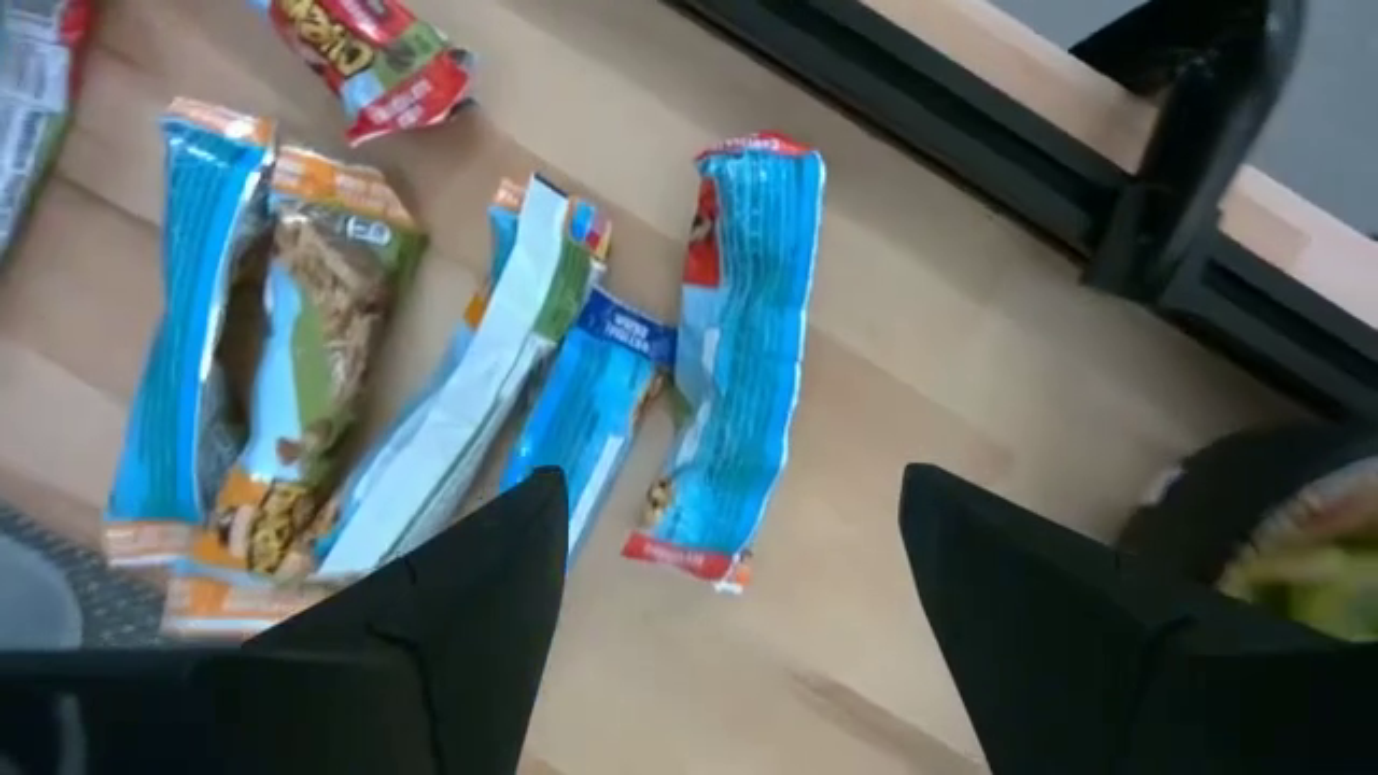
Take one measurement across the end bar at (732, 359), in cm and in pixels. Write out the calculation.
Actual size ≈ 12.0 cm
Edges: (692, 573), (775, 133)
Size in the image = sqrt((775 - 692)^2 + (573 - 133)^2) = 448 px
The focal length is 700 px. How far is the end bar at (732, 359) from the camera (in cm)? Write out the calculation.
Depth = focal length * actual size / size in the image = 700 * 12.0 / 448 = 18.8 cm
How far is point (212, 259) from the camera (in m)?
0.18
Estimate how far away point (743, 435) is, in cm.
18.2
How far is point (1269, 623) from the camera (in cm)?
6.3
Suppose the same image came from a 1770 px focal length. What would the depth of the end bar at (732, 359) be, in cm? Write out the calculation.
Depth = focal length * actual size / size in the image = 1770 * 12.0 / 448 = 47.4 cm
